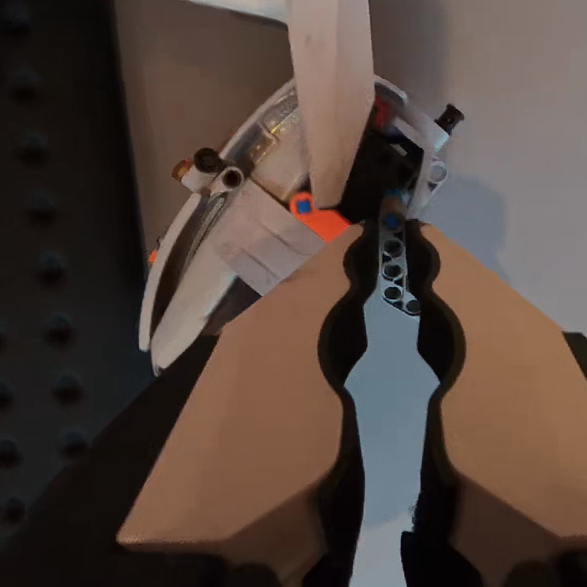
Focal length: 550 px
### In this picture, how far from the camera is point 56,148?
0.215 m

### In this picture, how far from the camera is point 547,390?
0.078 m

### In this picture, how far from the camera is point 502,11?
0.211 m

